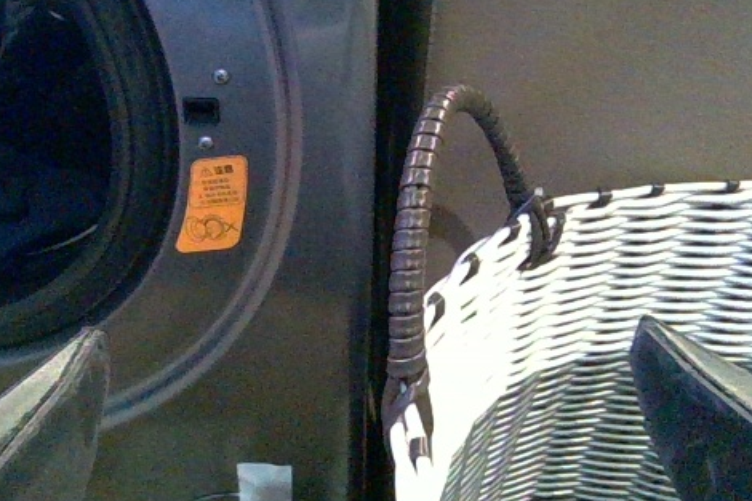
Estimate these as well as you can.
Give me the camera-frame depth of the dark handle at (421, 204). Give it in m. From where the picture was taken, the dark handle at (421, 204) is about 0.205 m away.
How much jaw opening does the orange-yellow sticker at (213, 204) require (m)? To fit around the orange-yellow sticker at (213, 204), the fingers should spread 0.032 m.
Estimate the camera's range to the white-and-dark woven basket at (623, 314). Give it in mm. The estimated depth of the white-and-dark woven basket at (623, 314) from the camera is 379 mm.
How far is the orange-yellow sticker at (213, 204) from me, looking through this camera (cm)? From the viewpoint of this photo, the orange-yellow sticker at (213, 204) is 35.5 cm away.
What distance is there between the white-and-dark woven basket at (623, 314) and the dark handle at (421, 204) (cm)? The white-and-dark woven basket at (623, 314) and the dark handle at (421, 204) sit about 24.1 cm from each other.
